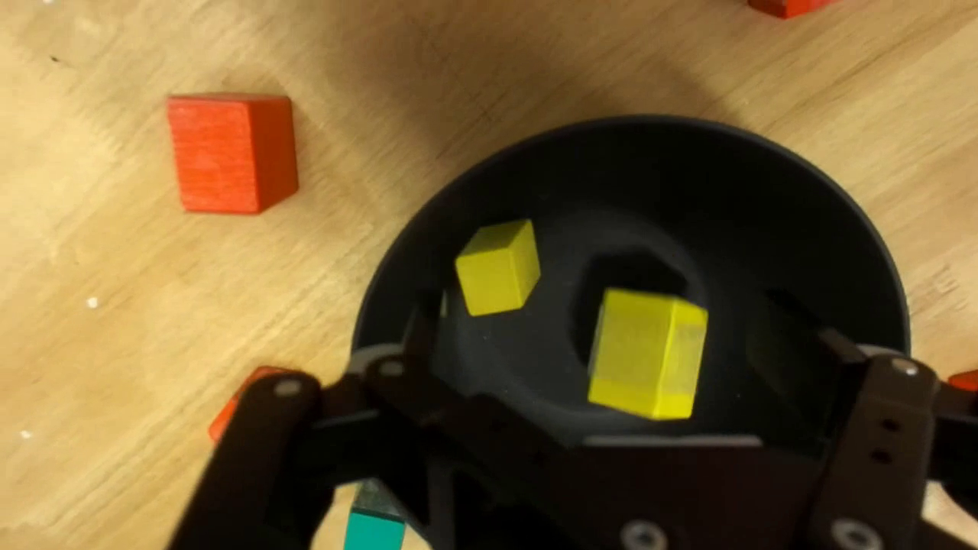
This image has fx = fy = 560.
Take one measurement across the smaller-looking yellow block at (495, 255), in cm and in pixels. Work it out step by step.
Physical span ≈ 3.2 cm
Opposite edges: (490, 226), (505, 311)
Apparent span = √((505 - 490)² + (311 - 226)²) = 86 px
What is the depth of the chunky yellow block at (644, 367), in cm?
19.6
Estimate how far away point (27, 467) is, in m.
0.263
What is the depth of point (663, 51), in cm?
20.4
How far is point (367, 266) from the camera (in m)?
0.230
